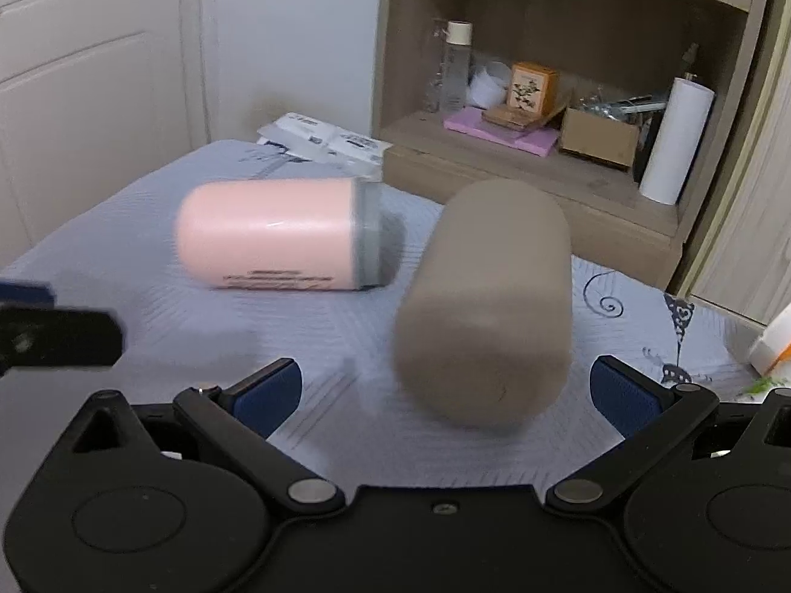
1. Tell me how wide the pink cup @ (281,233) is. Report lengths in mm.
around 57mm
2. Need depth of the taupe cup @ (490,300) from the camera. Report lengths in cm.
around 15.9cm
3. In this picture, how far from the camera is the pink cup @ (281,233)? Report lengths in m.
around 0.211m
